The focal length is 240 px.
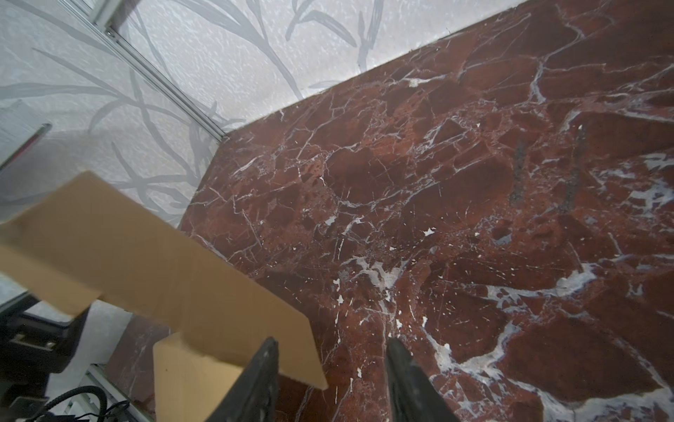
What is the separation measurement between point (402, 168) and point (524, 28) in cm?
28.1

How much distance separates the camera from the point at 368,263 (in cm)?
32.4

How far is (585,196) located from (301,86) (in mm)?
635

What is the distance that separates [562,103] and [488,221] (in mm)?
170

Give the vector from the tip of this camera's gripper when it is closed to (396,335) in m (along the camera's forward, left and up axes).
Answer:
(0.171, -0.078, -0.078)

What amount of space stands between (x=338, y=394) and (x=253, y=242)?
0.983 ft

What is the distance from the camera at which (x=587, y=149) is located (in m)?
0.25

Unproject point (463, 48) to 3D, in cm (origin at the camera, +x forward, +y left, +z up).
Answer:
(42.2, -24.0, 27.3)

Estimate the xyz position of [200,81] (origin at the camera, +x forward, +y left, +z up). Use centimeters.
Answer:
(73.5, 39.6, 37.9)

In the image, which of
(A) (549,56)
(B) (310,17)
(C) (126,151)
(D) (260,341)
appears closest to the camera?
(D) (260,341)

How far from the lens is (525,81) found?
1.077 ft

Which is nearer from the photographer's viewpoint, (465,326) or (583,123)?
(465,326)

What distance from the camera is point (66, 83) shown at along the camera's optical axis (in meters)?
0.59

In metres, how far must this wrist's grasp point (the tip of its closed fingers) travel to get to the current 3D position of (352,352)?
0.22

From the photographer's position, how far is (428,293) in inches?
10.57

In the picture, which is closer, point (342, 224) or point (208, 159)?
point (342, 224)

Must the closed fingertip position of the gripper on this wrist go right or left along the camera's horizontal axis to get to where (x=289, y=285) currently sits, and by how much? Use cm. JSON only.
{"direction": "left", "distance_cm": 6.1}

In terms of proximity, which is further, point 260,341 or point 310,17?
point 310,17

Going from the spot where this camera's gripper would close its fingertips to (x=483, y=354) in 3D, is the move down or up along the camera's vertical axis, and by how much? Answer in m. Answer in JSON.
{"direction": "down", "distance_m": 0.073}

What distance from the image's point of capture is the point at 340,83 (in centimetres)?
59.4

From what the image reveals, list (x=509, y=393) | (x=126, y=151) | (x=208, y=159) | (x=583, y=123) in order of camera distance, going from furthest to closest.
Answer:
(x=208, y=159)
(x=126, y=151)
(x=583, y=123)
(x=509, y=393)

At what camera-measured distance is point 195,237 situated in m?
0.61

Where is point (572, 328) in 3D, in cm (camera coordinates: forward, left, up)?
(19.9, -20.6, -9.1)

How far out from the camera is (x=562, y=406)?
18.3cm

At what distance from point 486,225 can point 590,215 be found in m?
0.08

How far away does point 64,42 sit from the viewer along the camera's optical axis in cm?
59.1

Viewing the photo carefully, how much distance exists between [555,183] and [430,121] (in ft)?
0.61
